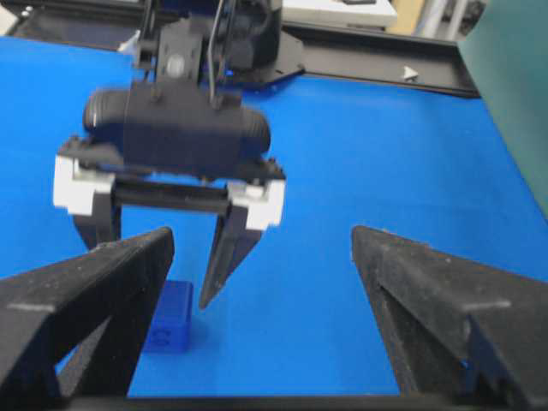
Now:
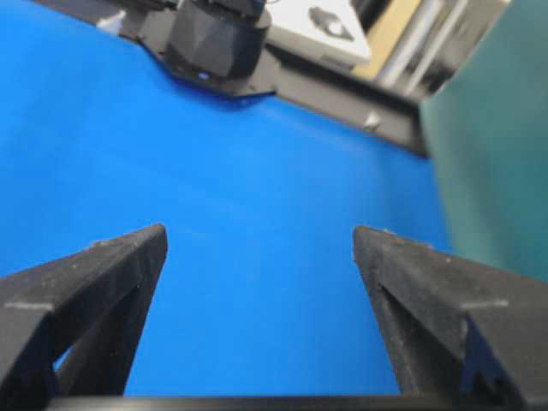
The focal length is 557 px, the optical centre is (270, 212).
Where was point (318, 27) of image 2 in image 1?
[335, 0]
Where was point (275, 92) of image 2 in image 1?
[303, 71]
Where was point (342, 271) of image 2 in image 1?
[408, 230]
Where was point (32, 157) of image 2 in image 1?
hidden
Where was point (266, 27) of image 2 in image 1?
[278, 10]
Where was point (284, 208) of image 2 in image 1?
[335, 181]
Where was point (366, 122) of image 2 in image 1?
[404, 77]
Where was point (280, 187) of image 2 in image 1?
[327, 162]
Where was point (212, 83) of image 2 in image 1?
[239, 77]
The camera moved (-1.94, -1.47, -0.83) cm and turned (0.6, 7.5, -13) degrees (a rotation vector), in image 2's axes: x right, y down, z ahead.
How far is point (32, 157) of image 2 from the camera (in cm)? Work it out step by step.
In image 1: hidden, so can't triangulate
Estimated depth ≈ 50.7 cm
